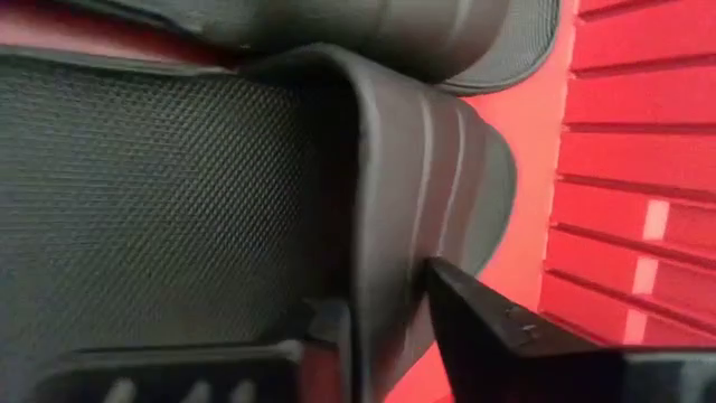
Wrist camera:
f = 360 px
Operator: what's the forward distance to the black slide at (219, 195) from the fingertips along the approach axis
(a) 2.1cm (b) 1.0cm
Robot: b
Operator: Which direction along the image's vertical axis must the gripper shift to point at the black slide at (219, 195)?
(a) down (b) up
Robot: b
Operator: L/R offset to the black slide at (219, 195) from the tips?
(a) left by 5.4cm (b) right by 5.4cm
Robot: a
